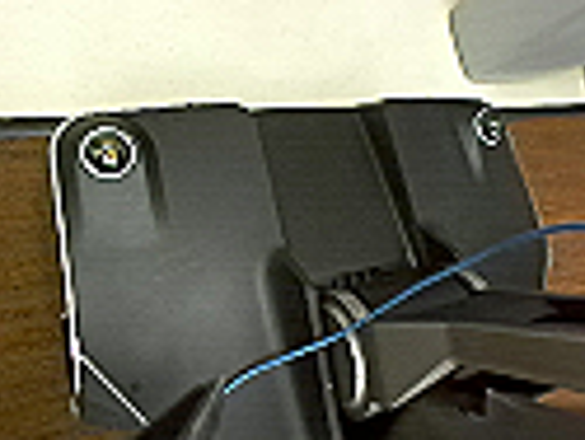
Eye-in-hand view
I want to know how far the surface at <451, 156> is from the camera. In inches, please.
Approximately 24 in.

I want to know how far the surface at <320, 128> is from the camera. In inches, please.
Approximately 23 in.

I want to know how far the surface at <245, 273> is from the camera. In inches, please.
Approximately 18 in.

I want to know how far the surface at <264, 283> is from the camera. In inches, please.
Approximately 18 in.

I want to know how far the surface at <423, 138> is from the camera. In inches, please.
Approximately 24 in.

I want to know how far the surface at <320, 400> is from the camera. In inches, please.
Approximately 16 in.

